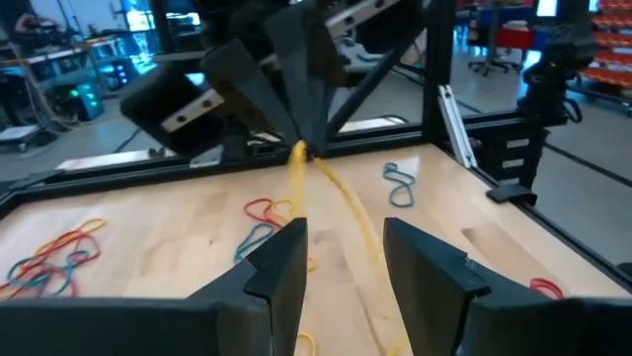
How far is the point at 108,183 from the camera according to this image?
53.8cm

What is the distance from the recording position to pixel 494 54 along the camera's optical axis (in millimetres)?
4020

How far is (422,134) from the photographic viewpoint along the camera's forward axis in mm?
594

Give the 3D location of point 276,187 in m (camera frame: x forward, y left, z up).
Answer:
(0.502, 0.067, -0.010)

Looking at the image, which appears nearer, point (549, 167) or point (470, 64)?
point (549, 167)

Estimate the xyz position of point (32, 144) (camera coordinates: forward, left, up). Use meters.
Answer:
(3.394, 3.073, 0.388)

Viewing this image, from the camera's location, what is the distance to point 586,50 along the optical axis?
21.02 inches

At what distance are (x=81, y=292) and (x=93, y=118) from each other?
4638 mm

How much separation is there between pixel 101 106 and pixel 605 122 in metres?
5.600

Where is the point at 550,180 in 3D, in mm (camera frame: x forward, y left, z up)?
(1927, -1410, 4)

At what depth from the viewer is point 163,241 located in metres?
0.404

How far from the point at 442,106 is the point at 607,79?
136.62 inches

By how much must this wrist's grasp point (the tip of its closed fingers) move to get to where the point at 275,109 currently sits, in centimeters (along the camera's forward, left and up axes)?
(5.0, 3.2, 5.5)

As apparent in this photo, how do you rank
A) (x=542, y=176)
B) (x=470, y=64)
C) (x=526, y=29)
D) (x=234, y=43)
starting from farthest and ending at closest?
(x=470, y=64) > (x=526, y=29) > (x=542, y=176) > (x=234, y=43)

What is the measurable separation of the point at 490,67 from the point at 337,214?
4528mm

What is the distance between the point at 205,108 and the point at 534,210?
39.9cm

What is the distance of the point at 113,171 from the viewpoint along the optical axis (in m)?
0.573

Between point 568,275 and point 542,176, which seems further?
point 542,176

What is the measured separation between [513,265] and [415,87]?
3.869m

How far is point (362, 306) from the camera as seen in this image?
29.3cm

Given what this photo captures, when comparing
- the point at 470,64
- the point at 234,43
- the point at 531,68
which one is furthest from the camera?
the point at 470,64

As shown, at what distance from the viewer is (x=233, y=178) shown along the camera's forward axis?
21.32 inches

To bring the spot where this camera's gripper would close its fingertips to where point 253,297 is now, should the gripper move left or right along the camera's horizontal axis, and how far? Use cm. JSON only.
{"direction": "left", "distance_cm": 2.2}

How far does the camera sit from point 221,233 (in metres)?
0.408

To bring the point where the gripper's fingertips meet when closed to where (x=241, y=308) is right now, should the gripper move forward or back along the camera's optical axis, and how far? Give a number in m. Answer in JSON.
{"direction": "back", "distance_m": 0.067}

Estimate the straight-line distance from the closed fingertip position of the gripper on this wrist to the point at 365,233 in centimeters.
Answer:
28.2

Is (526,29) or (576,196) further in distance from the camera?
(526,29)
